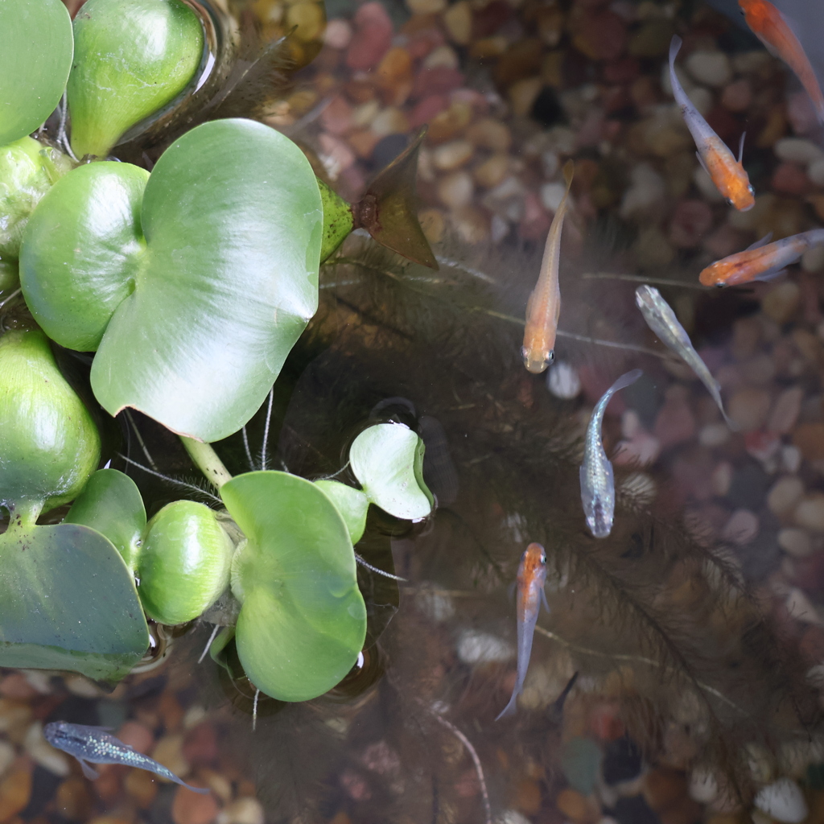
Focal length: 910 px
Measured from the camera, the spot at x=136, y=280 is 12.5 cm away.
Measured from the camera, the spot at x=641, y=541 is 15.1 cm away.
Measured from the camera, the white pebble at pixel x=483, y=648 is 15.0 cm away.
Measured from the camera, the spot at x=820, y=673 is 14.8 cm away.
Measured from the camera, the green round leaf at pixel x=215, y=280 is 12.2 cm away.
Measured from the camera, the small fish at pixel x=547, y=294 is 14.6 cm away.
